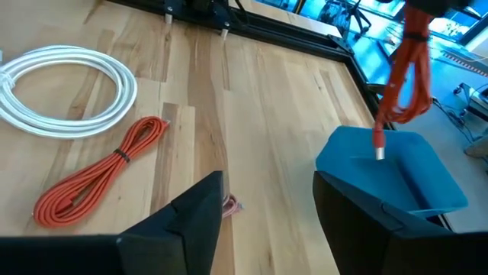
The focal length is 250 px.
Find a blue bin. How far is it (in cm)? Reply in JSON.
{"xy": [407, 179], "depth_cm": 41.3}
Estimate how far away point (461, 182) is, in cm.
201.5
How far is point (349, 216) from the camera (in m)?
0.076
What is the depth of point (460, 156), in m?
2.261
